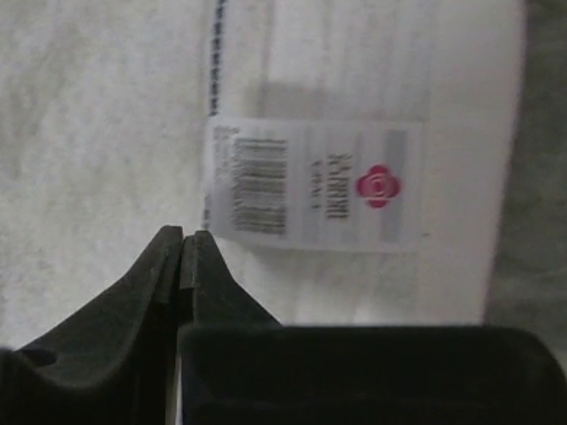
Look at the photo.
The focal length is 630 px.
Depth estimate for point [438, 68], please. 14.2 cm from the camera.
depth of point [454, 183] About 14.7 cm from the camera.
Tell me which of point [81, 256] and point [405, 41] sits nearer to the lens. Point [405, 41] is nearer.
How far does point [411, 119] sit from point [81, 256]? Approximately 10.0 cm.
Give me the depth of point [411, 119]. Point [411, 119] sits about 14.6 cm away.
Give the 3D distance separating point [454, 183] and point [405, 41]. It's about 3.4 cm.
